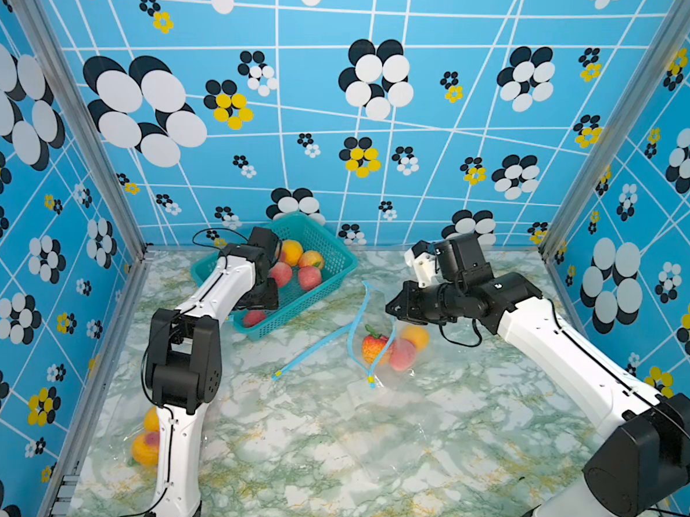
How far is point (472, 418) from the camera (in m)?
0.911
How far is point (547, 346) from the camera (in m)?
0.517
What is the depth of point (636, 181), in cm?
93.1
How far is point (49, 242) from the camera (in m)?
0.879
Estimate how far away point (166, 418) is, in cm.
60.9
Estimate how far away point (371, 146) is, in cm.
103.0
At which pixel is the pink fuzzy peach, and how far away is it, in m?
(404, 354), 0.879 m
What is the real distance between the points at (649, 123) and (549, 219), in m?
0.339
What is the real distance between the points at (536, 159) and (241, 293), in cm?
80.6
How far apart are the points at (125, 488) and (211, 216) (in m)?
0.692
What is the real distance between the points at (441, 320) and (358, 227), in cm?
57.4
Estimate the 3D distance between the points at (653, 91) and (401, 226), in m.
0.610
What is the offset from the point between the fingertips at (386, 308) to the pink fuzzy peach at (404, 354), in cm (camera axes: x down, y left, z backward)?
9.7, -4.6, -5.8
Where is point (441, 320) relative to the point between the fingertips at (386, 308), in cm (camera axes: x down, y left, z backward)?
1.3, -7.3, 11.2
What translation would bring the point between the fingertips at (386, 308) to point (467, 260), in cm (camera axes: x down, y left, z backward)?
-8.2, -8.9, 18.9
